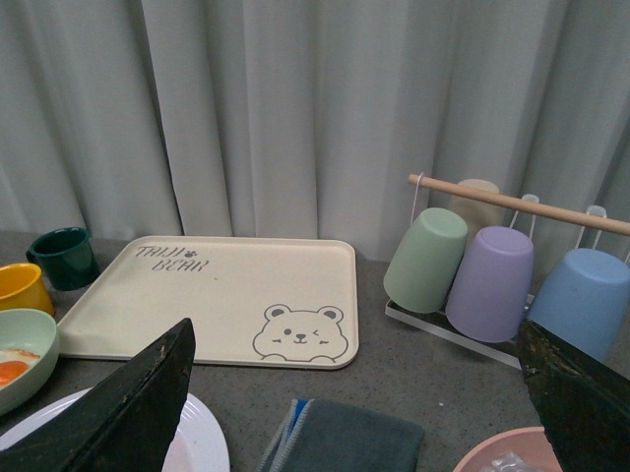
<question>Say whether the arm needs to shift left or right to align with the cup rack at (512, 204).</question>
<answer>right</answer>
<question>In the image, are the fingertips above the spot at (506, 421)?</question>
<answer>yes</answer>
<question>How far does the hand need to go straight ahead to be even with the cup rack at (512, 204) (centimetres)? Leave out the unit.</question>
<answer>33.6</answer>
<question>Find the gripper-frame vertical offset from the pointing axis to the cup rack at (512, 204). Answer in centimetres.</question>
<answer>down 11.9</answer>
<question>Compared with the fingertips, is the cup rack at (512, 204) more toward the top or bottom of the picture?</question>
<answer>top</answer>
